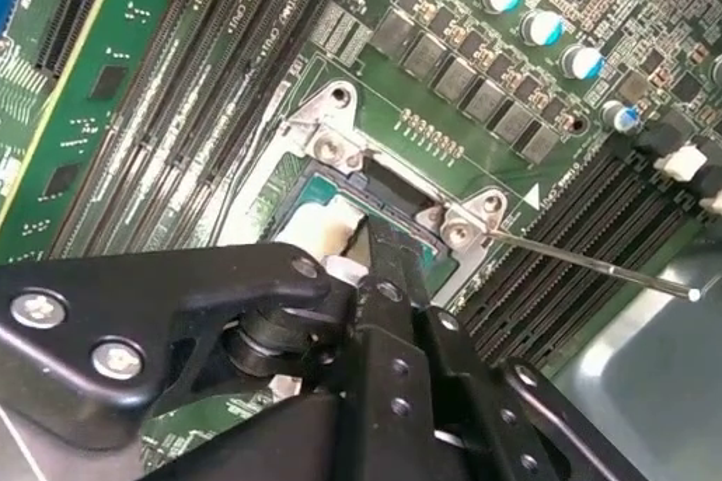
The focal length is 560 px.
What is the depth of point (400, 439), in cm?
7.4
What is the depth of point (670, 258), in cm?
18.1
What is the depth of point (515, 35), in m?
0.150
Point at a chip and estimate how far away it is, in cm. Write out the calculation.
Location: (453, 84)
Edges: (446, 97), (466, 62)
Apparent span = √((466 − 446)² + (97 − 62)²) = 40 px
True span ≈ 1.0 cm
Depth = focal length × true span ÷ apparent span = 560 × 1.0 ÷ 40 = 14.0 cm
